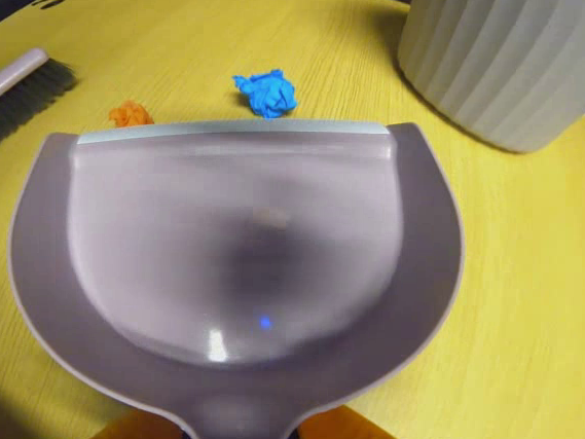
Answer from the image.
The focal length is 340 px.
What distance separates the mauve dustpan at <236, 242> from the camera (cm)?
Approx. 15.8 centimetres
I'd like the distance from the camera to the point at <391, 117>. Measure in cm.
Approx. 25.1 centimetres
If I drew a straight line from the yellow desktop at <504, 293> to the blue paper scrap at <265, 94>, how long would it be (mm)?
Approx. 232 millimetres
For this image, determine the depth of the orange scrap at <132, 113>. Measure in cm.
Approx. 20.7 centimetres
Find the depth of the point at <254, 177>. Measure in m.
Approx. 0.168 metres
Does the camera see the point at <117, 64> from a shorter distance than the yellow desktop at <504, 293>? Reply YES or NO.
NO
